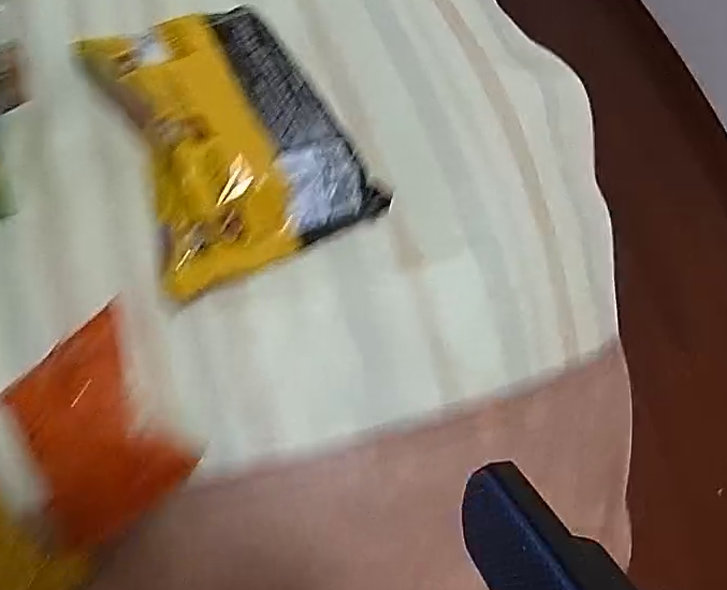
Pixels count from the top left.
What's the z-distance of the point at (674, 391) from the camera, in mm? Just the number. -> 1362
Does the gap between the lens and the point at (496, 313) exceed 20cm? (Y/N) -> Y
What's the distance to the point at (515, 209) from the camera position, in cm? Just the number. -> 37.0
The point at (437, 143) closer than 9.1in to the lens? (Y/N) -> N
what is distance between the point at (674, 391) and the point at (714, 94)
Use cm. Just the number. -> 82.7
